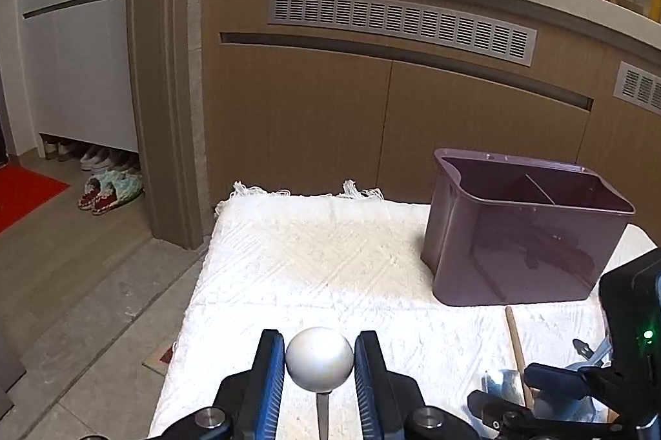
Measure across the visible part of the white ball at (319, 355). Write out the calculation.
Physical size ≈ 1.9 cm
Edges: (319, 327), (319, 392)
Apparent size = 392 - 327 = 65 px
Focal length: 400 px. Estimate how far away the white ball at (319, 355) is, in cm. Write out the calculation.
Depth = focal length * physical size / apparent size = 400 * 1.9 / 65 = 11.7 cm
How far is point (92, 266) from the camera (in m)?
1.078
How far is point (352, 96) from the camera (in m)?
0.861
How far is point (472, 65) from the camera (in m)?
0.721
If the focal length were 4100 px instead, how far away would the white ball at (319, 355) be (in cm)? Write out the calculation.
Depth = focal length * physical size / apparent size = 4100 * 1.9 / 65 = 119.8 cm
